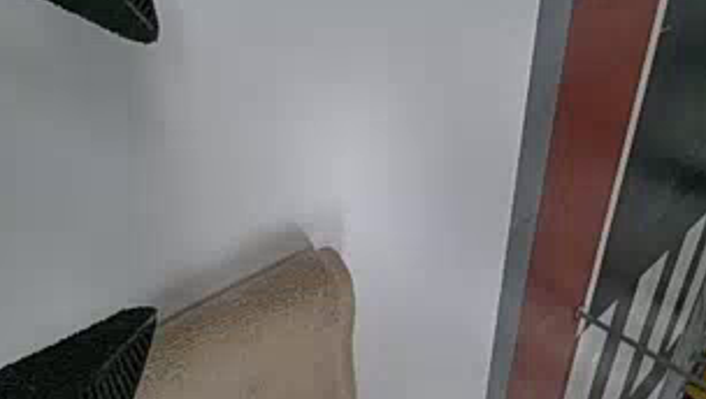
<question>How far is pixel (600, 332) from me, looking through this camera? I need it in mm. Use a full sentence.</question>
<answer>The z-distance from the camera to pixel (600, 332) is 3700 mm.</answer>
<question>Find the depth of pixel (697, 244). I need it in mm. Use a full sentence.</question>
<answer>Along the camera's viewing axis, pixel (697, 244) is 4841 mm out.</answer>
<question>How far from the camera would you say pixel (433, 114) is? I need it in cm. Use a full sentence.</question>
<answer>From where the picture was taken, pixel (433, 114) is about 34.1 cm away.</answer>
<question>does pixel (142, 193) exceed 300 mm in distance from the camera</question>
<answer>no</answer>
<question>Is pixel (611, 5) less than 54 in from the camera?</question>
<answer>no</answer>
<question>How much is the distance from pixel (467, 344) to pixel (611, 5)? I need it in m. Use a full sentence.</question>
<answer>A straight line from pixel (467, 344) to pixel (611, 5) would be 2.073 m long.</answer>
